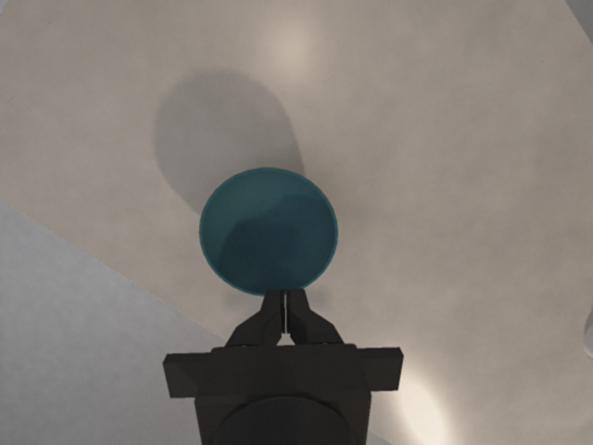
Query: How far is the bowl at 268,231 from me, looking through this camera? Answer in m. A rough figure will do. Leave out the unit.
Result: 0.31
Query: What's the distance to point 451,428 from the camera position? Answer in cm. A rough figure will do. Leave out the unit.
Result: 44
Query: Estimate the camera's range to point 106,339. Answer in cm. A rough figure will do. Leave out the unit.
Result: 119
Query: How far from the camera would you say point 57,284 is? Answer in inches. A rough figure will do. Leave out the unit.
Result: 43
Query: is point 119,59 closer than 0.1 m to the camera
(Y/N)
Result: N.
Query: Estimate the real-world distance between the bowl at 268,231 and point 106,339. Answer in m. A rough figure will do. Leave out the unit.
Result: 1.27
